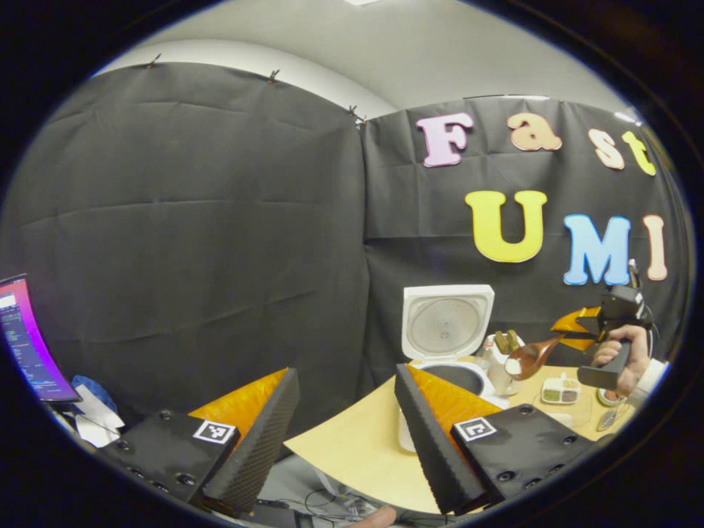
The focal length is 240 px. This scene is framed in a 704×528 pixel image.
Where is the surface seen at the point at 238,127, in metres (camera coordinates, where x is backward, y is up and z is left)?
(-0.680, 0.605, 0.430)

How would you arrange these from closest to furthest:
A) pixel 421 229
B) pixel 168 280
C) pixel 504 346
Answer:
1. pixel 168 280
2. pixel 504 346
3. pixel 421 229

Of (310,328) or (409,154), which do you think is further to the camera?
(409,154)

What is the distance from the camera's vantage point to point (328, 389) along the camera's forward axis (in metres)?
1.02

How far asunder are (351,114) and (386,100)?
6.329ft

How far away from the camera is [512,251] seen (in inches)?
31.80

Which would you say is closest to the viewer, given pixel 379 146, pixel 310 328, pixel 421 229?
pixel 310 328

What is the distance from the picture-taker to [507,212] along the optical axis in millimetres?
817

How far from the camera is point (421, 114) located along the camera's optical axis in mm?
1054

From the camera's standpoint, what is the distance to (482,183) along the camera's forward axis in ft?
2.88

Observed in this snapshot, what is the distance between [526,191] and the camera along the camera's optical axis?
74.2 centimetres

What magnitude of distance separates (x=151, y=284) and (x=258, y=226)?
43.7 centimetres

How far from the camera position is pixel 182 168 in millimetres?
539

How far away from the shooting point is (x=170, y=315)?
20.59 inches

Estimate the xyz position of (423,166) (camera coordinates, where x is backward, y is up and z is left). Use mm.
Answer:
(-1068, 570, -371)

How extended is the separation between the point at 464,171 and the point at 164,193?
1.20 meters

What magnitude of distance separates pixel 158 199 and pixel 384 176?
1.09m

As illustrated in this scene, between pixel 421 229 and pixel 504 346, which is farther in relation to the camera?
pixel 421 229

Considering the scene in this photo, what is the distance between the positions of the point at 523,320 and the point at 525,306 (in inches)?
2.84

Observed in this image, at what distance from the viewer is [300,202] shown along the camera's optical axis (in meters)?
0.93

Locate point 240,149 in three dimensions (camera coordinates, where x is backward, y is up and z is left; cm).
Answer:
(-70.4, 48.6, 40.8)

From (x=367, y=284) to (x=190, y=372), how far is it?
97.2cm

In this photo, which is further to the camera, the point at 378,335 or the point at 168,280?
the point at 378,335
